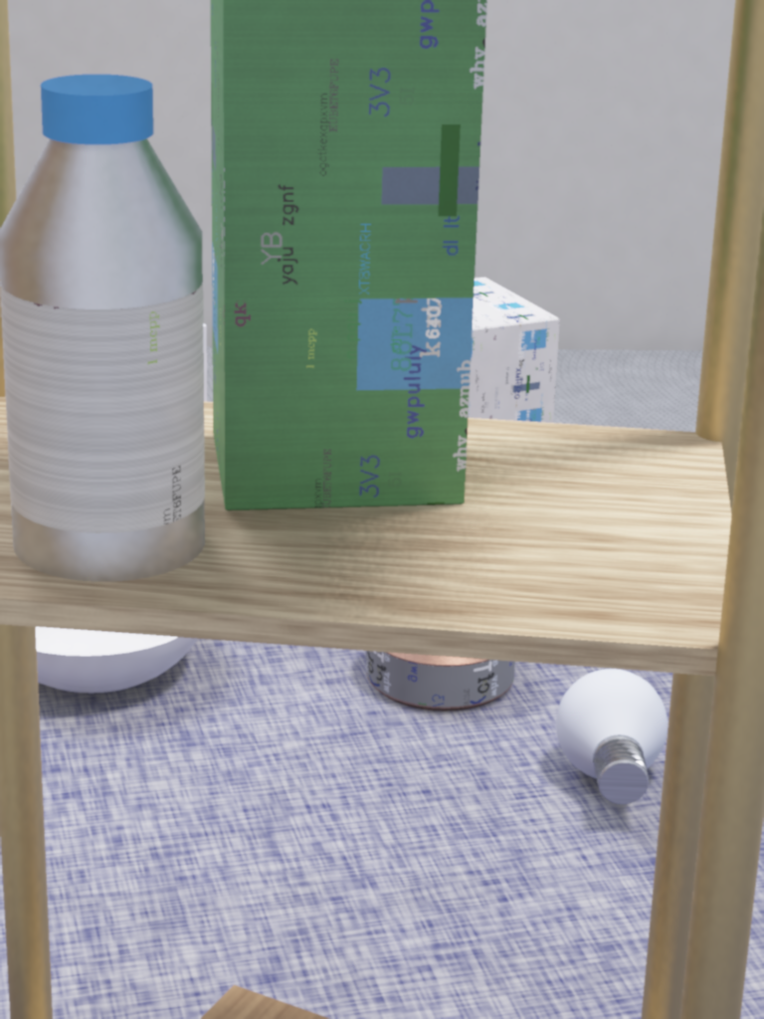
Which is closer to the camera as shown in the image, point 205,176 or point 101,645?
point 101,645

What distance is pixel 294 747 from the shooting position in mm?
1081

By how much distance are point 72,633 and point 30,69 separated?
3203mm

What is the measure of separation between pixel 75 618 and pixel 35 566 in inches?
1.04

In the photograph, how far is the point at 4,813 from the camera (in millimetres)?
776

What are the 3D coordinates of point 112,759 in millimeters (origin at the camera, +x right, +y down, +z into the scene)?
(-142, 132, 1064)

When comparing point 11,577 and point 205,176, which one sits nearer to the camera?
point 11,577

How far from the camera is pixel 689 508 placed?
631 mm

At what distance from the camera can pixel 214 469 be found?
2.135ft

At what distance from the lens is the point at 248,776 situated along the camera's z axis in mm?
1052

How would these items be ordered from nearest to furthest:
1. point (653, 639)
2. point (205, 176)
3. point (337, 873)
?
point (653, 639) < point (337, 873) < point (205, 176)

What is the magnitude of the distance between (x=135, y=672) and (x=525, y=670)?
9.01 inches

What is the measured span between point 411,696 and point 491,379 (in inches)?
8.14

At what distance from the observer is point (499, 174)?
14.179 ft

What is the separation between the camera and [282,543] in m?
0.60

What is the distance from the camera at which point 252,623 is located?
553 mm

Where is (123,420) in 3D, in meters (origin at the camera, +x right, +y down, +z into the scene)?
(-0.071, -0.024, 0.552)
